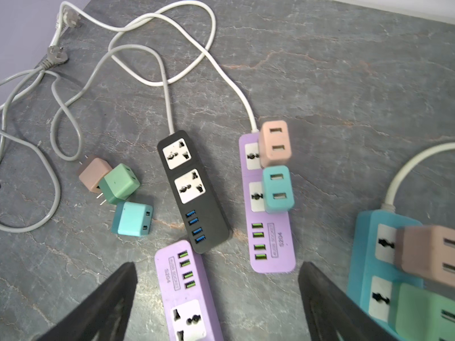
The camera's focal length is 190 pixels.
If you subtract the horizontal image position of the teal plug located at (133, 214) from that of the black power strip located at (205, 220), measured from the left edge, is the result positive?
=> Yes.
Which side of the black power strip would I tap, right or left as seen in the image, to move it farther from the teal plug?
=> Left.
